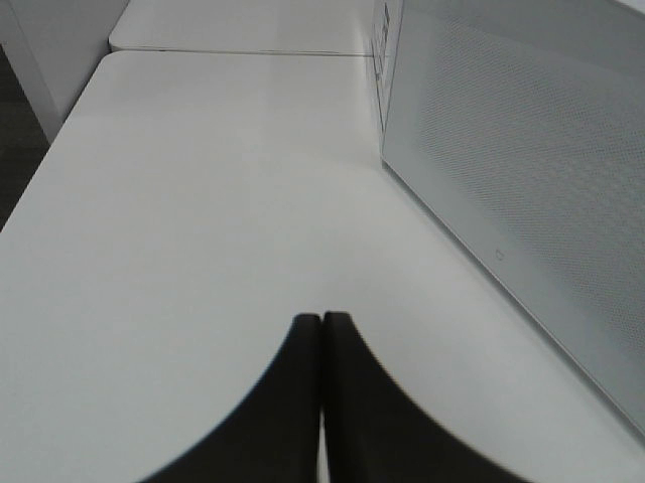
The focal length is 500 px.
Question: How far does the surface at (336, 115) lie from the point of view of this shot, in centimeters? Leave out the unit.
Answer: 59.6

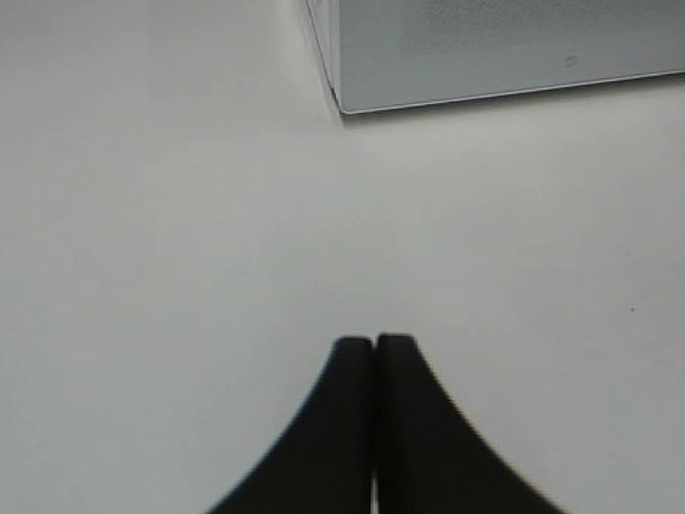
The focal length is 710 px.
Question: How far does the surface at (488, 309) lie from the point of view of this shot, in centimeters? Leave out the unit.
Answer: 42.2

